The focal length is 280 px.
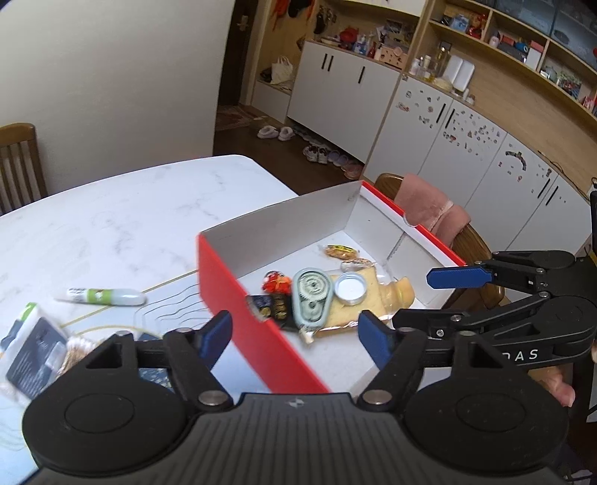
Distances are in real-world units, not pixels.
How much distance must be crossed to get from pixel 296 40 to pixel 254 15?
0.60 m

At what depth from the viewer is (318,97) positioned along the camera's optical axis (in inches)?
85.08

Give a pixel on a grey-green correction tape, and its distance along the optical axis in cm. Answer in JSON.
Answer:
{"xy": [311, 298], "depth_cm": 32.4}

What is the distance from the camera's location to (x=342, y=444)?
45mm

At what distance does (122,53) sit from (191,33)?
11.92 inches

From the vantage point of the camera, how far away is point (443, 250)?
0.36m

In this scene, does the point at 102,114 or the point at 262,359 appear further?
the point at 102,114

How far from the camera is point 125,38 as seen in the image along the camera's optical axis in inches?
26.73

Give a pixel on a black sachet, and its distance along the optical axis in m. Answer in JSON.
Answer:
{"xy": [270, 306], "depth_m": 0.315}

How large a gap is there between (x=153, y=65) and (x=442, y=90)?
1.67m

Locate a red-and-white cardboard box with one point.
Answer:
[238, 283]

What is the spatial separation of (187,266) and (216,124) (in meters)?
2.52

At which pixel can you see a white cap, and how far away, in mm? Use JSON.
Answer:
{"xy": [350, 287], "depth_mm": 337}

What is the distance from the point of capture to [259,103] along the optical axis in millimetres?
2765

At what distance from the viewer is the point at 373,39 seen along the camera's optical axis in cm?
183.4

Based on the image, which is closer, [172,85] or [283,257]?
[283,257]

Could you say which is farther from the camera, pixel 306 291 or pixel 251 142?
pixel 251 142

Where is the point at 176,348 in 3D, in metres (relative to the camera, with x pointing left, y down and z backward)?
(0.040, 0.033, -0.083)

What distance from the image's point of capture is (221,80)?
8.400 ft

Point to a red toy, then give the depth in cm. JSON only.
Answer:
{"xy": [276, 281], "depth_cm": 35.9}

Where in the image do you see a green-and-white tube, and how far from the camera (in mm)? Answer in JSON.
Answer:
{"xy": [104, 296], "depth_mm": 283}

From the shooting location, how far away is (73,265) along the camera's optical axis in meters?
0.31

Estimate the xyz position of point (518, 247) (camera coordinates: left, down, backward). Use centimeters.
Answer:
(-142.7, -1.0, -137.2)
